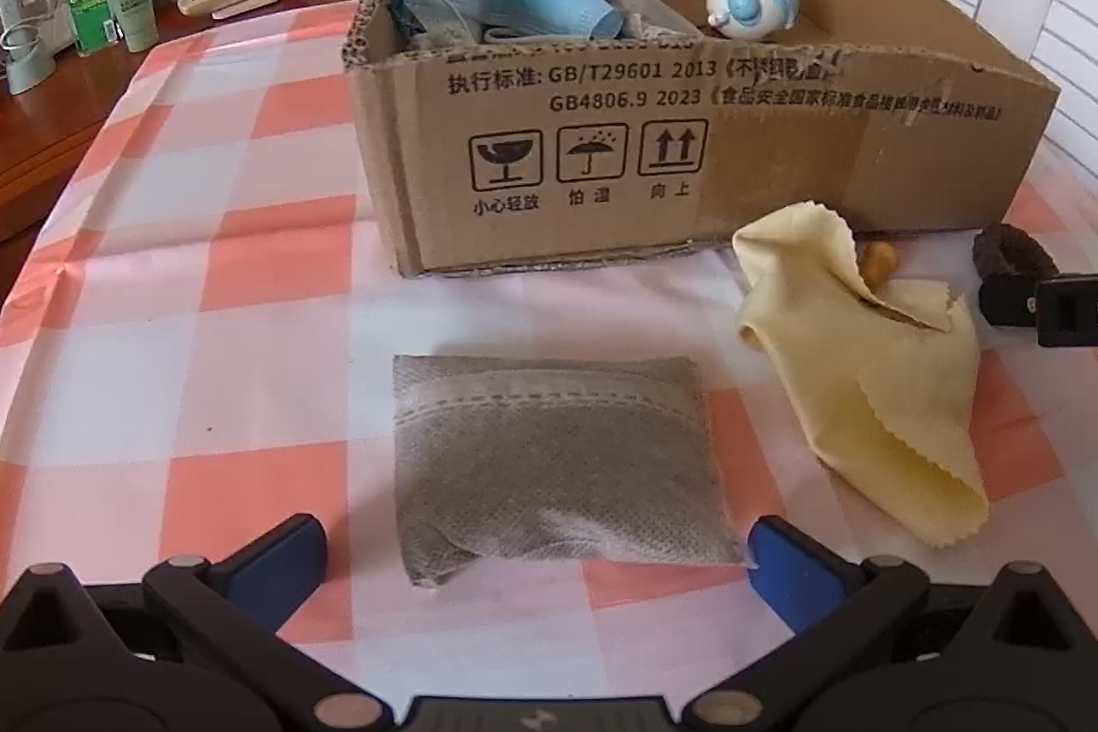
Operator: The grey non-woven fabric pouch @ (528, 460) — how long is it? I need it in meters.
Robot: ~0.079 m.
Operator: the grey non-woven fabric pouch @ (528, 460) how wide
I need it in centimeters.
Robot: ~5.0 cm.
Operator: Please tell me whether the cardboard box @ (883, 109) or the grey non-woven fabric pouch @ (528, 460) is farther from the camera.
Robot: The cardboard box.
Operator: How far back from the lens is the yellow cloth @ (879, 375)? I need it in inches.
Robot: ~6.4 in.
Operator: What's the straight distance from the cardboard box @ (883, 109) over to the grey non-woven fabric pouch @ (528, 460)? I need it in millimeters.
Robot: ~156 mm.
